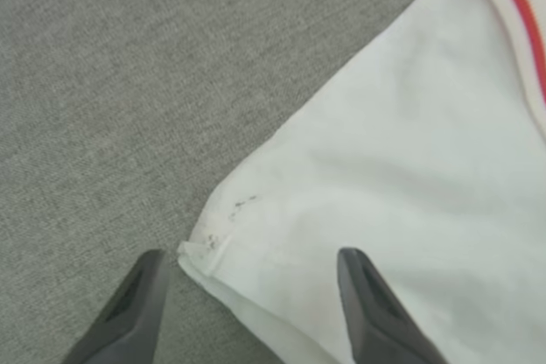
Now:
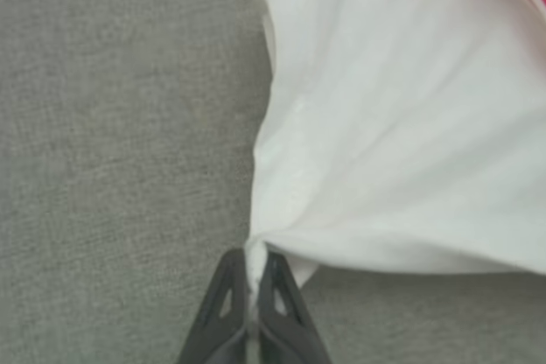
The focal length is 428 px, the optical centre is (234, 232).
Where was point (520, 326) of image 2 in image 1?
out of view
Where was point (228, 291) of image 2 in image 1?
on the gripper
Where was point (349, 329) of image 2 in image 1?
out of view
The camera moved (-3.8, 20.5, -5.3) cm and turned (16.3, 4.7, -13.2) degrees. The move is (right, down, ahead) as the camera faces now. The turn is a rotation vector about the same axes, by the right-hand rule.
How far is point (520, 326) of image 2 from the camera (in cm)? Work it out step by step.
In image 1: out of view, so can't triangulate
Depth by eye: about 13.3 cm
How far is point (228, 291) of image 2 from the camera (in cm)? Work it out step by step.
In image 1: it moves with the camera, so can't triangulate
Depth by eye: about 9.2 cm
